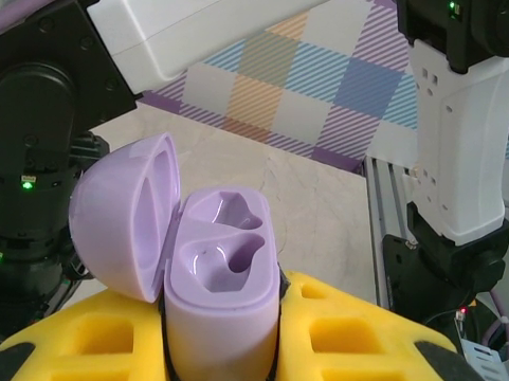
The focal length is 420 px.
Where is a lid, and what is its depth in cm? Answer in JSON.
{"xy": [124, 205], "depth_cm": 6.4}
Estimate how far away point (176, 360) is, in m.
0.069
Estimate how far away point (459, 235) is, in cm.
36.0
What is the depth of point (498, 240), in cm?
37.3
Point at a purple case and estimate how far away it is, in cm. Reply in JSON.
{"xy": [208, 248], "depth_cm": 7.8}
